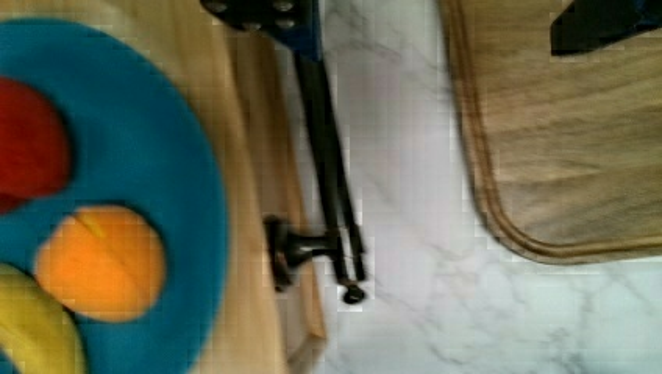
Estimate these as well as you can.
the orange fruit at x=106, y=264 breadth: 5.9 centimetres.
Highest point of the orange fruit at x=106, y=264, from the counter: 19.0 centimetres.
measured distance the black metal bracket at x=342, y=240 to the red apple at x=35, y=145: 17.8 centimetres.
